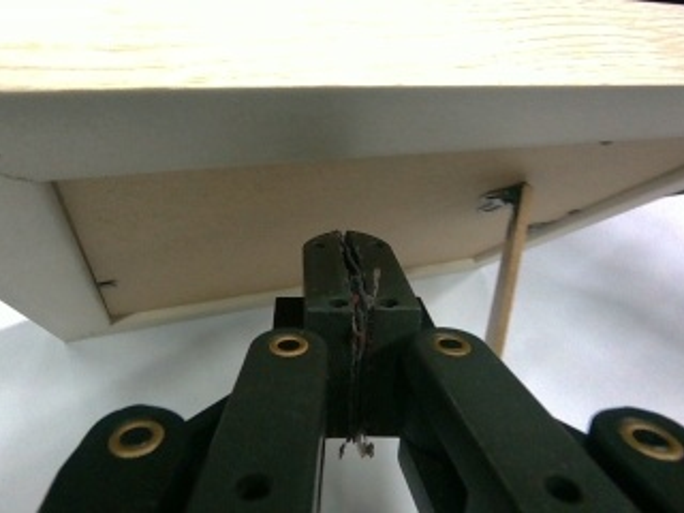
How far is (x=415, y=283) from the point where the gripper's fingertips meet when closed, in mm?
183

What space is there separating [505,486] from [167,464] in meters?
0.04

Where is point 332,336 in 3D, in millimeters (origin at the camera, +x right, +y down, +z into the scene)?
(-2, 14, 83)

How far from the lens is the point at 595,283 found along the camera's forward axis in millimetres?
336

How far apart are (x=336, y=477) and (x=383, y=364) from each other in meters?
0.15

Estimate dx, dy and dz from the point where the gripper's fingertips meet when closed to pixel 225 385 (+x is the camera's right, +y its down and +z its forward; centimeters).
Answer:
(-5.5, 5.5, 10.5)

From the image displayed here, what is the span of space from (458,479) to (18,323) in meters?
0.22

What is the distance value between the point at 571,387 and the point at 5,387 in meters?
0.29

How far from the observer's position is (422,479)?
7.2 centimetres

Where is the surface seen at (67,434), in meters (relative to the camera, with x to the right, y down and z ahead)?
(-0.117, 0.076, 0.186)

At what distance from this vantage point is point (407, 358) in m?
0.08

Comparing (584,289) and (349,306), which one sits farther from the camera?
(584,289)

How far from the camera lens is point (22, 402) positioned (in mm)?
189

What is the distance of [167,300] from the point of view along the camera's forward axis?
206 mm

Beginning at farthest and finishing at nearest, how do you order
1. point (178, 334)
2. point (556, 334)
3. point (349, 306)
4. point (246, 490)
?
point (556, 334)
point (178, 334)
point (349, 306)
point (246, 490)

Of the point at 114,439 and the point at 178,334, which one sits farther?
the point at 178,334

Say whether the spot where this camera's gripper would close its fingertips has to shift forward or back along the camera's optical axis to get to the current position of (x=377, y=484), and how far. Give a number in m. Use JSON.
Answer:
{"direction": "forward", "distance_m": 0.096}

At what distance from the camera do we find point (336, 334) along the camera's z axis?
83 mm

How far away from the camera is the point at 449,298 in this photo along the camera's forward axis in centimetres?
29.2

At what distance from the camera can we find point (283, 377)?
64mm

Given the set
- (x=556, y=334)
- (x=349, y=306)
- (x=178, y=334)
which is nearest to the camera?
(x=349, y=306)

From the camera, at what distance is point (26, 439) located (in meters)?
0.18

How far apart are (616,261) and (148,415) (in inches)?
14.80

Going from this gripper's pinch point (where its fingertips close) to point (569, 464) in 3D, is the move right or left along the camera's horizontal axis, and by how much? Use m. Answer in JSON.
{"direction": "right", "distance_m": 0.025}

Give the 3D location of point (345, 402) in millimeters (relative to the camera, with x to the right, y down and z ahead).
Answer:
(0, 26, 84)

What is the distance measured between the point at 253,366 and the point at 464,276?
25.7 cm

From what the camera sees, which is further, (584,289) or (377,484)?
(584,289)
